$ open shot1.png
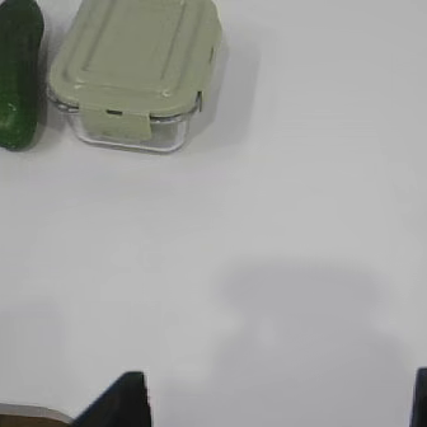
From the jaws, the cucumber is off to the left as seen in the photo.
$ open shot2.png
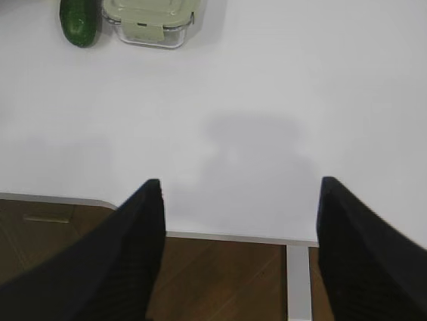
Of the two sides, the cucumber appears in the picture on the left.
